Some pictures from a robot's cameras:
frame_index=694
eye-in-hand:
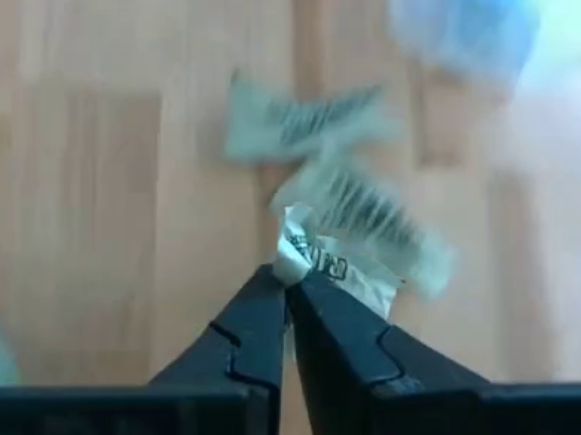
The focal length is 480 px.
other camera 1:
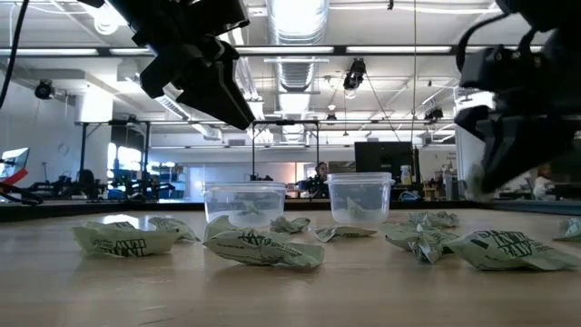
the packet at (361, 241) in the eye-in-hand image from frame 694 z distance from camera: 15.0 cm
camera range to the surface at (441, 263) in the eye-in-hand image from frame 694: 16.3 cm
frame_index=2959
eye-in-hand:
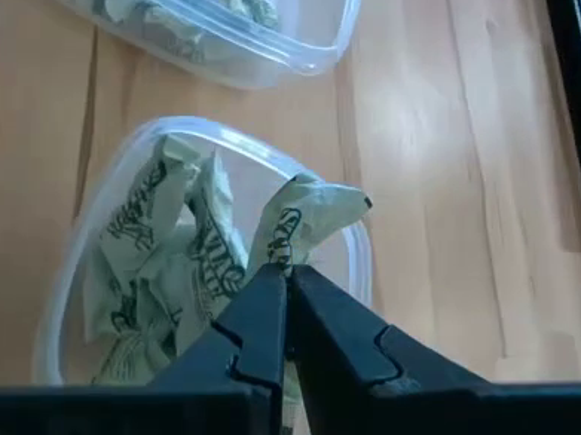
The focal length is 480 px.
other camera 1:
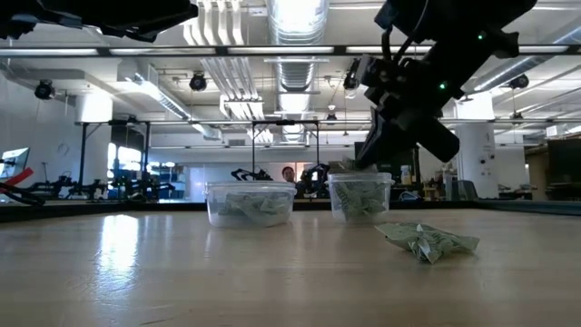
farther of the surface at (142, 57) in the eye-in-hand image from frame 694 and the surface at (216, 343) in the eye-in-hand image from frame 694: The surface at (142, 57) in the eye-in-hand image from frame 694
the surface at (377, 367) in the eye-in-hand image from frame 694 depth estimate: 6.6 cm
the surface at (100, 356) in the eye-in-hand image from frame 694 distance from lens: 13.1 cm
